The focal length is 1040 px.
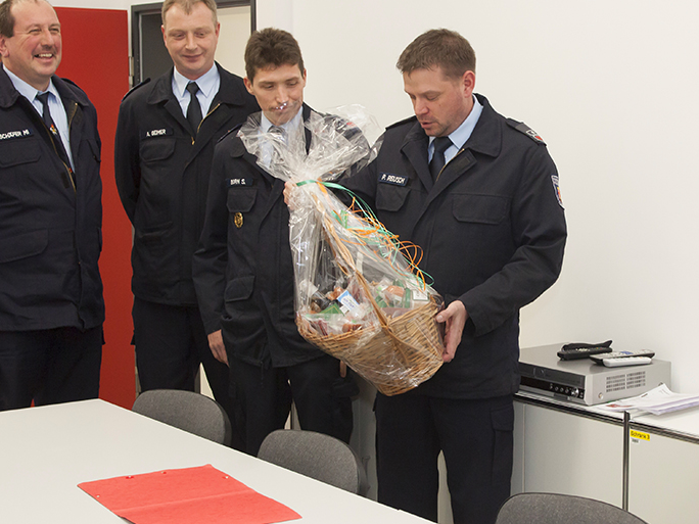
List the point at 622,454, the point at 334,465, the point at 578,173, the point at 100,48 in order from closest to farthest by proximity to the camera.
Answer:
the point at 334,465, the point at 622,454, the point at 578,173, the point at 100,48

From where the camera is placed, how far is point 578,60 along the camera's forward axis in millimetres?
3648

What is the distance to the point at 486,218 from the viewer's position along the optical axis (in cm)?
296

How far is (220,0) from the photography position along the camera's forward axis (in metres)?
5.48

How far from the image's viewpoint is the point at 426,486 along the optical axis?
10.3ft

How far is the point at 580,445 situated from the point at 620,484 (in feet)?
0.56

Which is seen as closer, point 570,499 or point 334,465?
point 570,499

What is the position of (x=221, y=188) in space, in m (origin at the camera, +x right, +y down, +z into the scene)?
(-0.42, -0.24, 3.49)

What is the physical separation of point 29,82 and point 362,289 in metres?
1.76

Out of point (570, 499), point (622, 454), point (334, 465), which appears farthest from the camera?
point (622, 454)

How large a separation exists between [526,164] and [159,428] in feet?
4.18

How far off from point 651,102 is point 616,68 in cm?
19

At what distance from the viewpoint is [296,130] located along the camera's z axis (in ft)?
10.4

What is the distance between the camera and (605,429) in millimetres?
3015

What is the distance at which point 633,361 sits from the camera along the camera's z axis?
10.7ft

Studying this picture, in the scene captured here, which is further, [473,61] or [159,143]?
[159,143]

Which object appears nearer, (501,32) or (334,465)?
(334,465)

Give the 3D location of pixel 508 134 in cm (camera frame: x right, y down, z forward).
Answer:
(46, -37, 302)

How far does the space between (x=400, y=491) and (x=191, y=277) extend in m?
1.11

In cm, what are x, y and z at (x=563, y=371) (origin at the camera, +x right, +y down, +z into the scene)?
(65, 33, 313)

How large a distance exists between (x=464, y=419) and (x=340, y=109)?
0.97 m

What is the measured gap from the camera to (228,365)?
3556mm

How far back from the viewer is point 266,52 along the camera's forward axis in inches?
129
